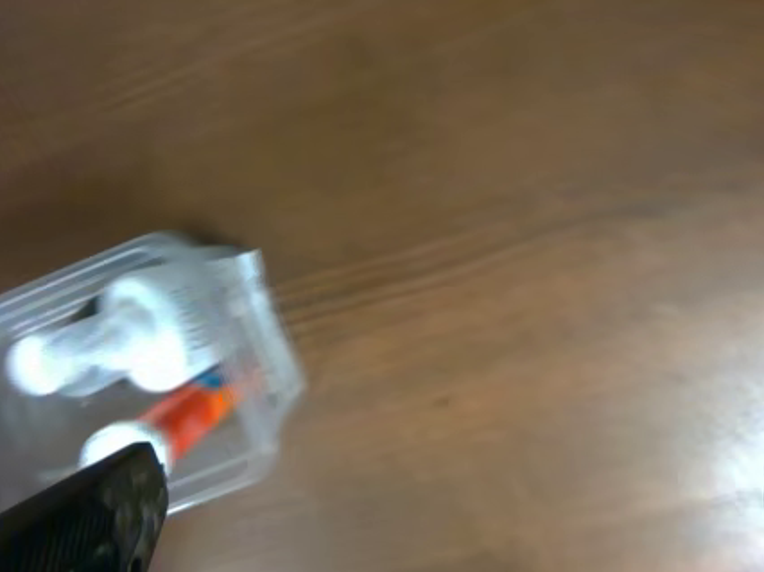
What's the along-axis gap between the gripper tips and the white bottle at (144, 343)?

15.9 centimetres

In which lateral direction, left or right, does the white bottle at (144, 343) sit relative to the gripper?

left

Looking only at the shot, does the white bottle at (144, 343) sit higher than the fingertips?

yes

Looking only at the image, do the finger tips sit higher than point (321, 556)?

yes

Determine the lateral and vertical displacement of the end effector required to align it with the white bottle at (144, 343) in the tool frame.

left: 14.1 centimetres, down: 7.6 centimetres

